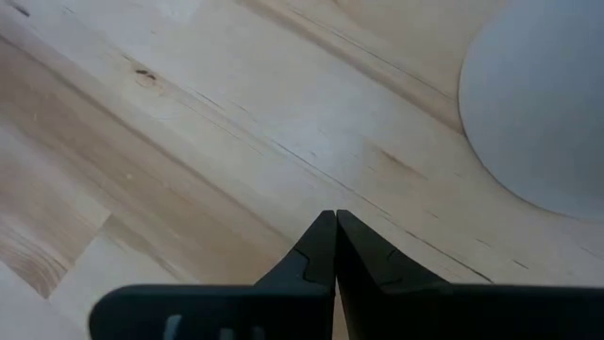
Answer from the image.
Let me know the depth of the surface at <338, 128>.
~0.131 meters.

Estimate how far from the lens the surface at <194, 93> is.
~0.140 meters.

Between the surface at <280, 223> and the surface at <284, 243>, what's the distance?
~0.008 meters.

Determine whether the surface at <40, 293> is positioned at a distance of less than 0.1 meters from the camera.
No.

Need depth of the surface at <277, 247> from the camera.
~0.126 meters.

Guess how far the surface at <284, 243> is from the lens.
~0.126 meters.

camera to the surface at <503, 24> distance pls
~0.128 meters.

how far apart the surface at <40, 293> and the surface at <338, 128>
~0.147 meters.

